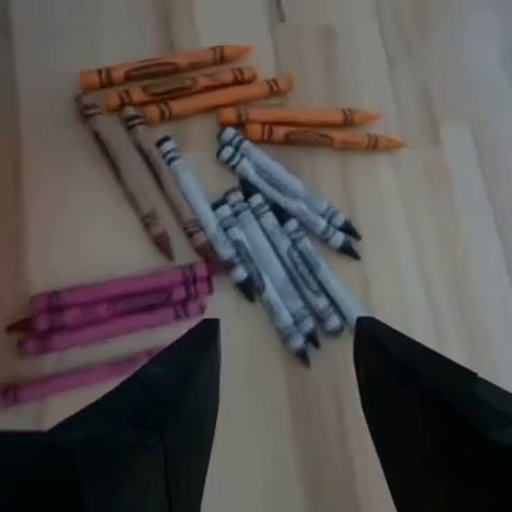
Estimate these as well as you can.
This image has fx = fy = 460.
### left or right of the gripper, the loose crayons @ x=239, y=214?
left

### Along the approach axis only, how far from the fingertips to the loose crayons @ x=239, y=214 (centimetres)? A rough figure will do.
roughly 13 centimetres

